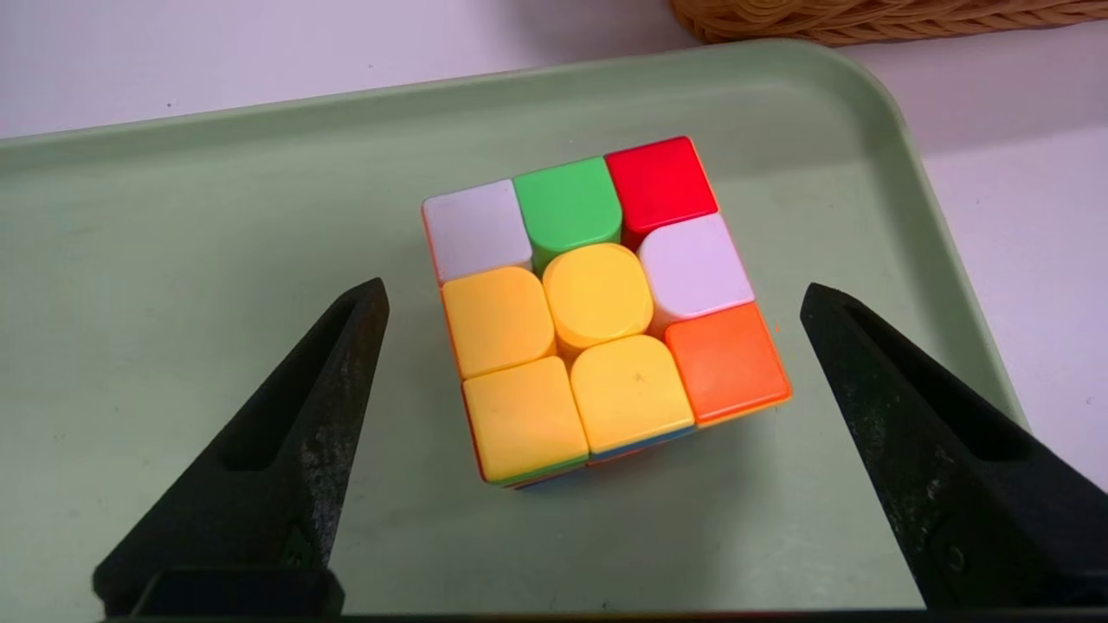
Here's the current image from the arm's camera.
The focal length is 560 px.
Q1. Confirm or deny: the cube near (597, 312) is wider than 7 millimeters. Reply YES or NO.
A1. YES.

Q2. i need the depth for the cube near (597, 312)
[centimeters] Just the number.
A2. 10.1

